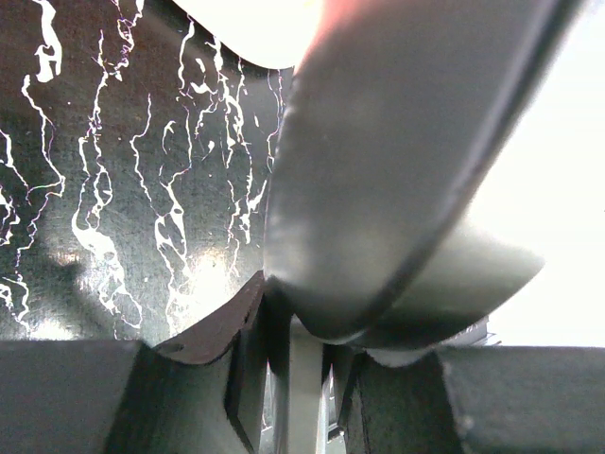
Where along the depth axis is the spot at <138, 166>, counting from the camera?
26.8cm
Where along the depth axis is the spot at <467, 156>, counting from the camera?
5.2cm
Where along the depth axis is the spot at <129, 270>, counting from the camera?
26.0cm
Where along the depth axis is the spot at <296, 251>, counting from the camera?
9.7cm
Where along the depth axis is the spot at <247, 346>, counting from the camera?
8.3cm
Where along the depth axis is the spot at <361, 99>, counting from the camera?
7.5cm
